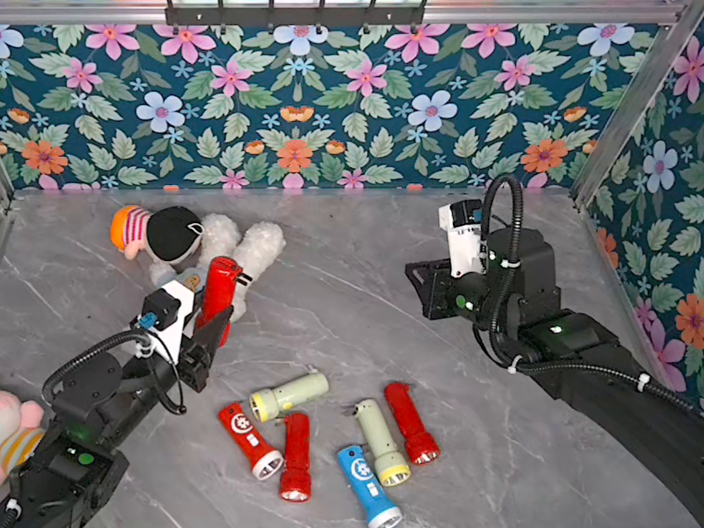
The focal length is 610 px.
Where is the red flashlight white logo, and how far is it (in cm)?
(267, 464), 85.1 cm
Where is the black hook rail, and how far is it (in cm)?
(402, 12), 93.1 cm
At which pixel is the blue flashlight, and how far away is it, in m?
(383, 517), 0.796 m
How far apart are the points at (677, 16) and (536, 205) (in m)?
0.394
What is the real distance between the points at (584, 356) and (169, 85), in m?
0.790
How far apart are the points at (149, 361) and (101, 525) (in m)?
0.332
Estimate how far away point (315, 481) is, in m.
0.864
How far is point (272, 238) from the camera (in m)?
1.003
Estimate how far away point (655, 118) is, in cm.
105.6
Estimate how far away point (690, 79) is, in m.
0.969
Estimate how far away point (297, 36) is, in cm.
100.1
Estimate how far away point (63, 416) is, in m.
0.572
